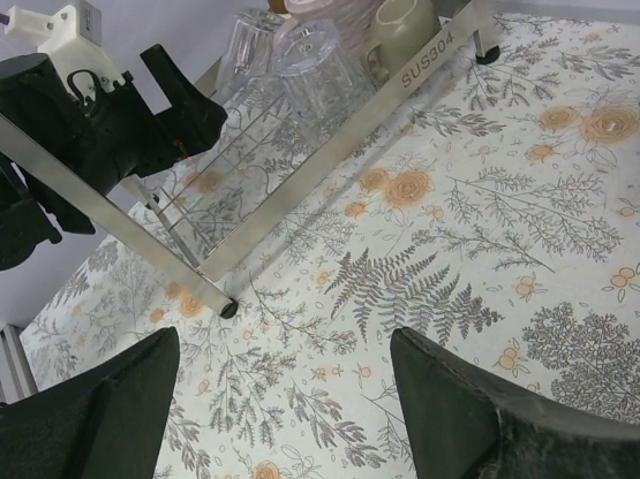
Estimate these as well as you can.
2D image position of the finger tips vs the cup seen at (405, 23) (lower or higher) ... lower
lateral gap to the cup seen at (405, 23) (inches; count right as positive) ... 4
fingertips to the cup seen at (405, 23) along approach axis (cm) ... 36
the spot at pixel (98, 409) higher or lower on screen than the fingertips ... lower
